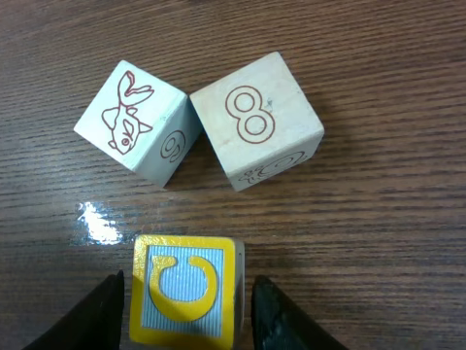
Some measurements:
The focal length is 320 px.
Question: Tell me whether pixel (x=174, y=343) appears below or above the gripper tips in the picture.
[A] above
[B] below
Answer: B

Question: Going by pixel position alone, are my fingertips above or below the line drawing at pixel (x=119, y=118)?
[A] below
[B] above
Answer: A

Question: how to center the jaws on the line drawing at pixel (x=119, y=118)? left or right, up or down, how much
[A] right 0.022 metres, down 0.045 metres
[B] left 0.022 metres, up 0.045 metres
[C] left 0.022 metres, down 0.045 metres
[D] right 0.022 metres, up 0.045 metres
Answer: B

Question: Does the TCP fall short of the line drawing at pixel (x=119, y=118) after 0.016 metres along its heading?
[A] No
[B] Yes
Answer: B

